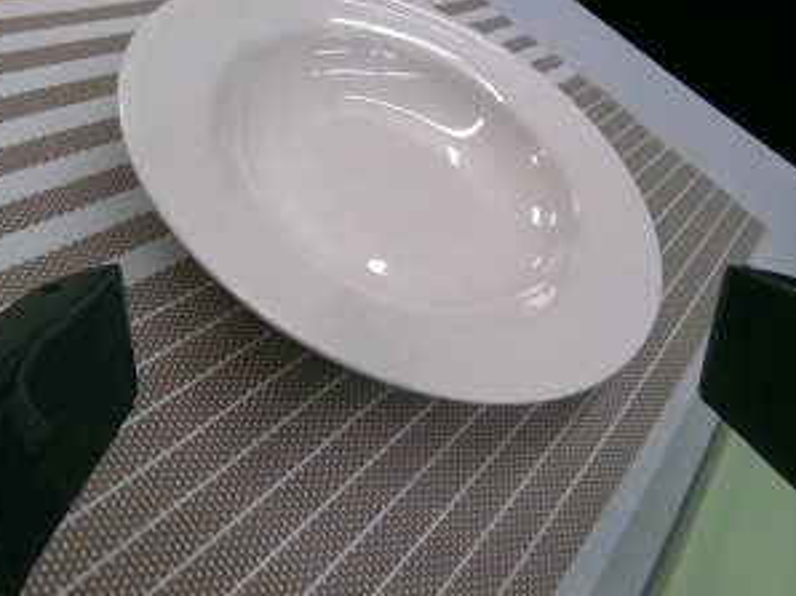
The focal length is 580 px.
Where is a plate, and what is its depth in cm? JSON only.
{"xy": [388, 185], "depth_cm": 24.3}
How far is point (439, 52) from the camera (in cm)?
28.0
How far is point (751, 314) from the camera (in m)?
0.08
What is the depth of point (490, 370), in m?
0.17
